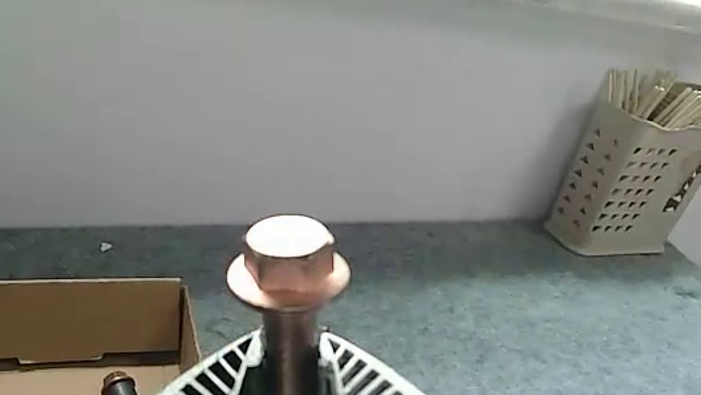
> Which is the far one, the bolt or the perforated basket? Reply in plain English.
Checking the bolt against the perforated basket, the farther from the camera turns out to be the perforated basket.
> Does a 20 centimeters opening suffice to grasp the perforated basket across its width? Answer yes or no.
yes
